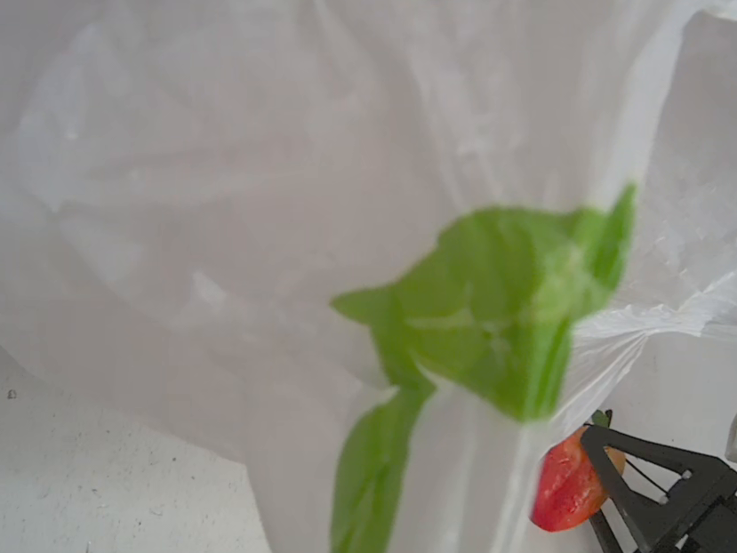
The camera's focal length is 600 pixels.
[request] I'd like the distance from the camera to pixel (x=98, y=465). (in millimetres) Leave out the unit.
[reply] 250
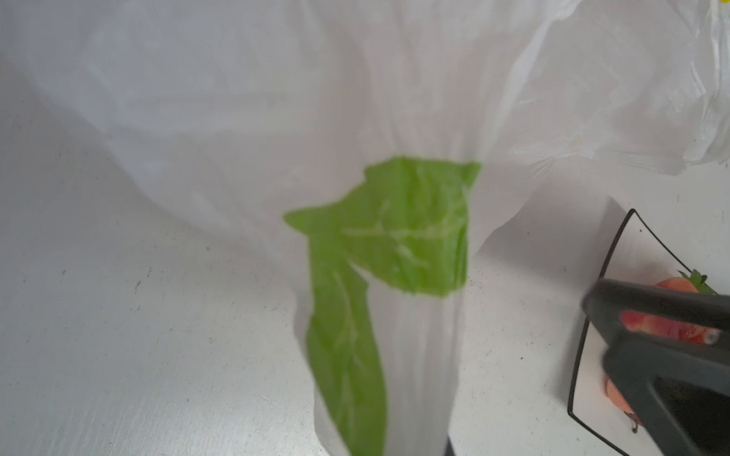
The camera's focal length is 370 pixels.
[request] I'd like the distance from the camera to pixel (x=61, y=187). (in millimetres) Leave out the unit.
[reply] 241
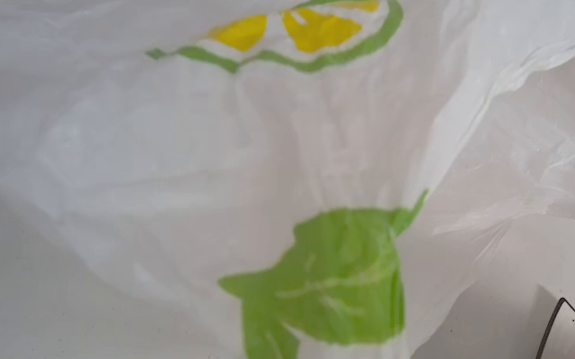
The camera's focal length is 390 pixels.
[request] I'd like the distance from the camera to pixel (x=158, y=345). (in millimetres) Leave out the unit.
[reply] 262
